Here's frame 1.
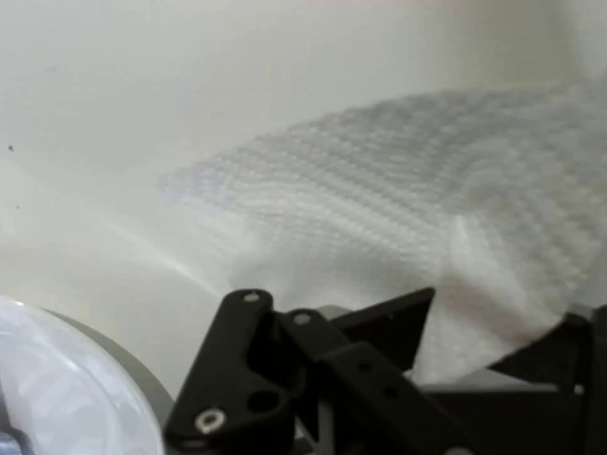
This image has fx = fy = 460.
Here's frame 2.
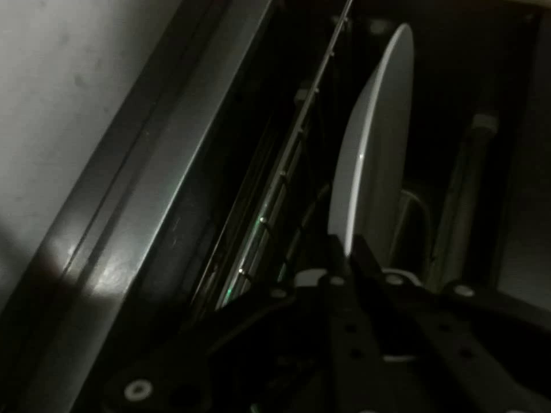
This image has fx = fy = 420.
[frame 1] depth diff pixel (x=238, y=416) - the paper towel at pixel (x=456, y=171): -0.08 metres
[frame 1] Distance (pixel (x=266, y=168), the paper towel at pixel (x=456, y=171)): 0.07 metres
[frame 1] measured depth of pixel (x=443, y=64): 0.17 metres
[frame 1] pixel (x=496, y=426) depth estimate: 0.08 metres
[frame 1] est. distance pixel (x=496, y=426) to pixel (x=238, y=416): 0.05 metres
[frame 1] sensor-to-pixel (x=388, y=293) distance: 0.19 metres
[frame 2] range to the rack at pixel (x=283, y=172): 0.19 metres
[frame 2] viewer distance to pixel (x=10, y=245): 0.16 metres
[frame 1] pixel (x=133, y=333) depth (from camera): 0.23 metres
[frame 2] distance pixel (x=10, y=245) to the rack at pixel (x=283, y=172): 0.11 metres
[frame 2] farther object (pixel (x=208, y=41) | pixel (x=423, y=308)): Pixel (x=208, y=41)
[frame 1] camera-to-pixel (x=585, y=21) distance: 0.16 metres
